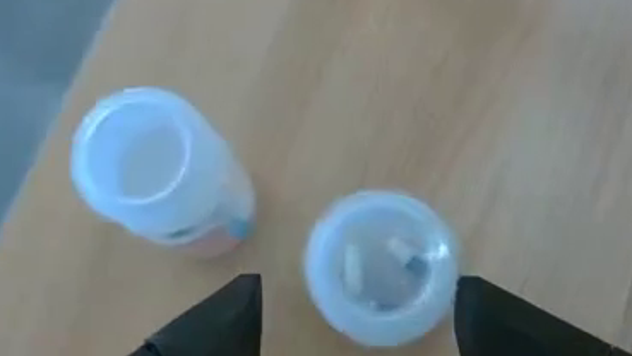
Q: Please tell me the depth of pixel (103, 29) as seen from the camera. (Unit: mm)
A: 202
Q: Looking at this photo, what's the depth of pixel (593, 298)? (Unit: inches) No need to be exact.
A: 7
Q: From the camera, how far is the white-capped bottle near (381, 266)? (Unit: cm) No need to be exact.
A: 17
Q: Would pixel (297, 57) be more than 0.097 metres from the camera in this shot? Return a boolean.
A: true
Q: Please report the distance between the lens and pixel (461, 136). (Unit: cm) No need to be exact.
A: 18
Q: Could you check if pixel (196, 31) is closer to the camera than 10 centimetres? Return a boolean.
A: false
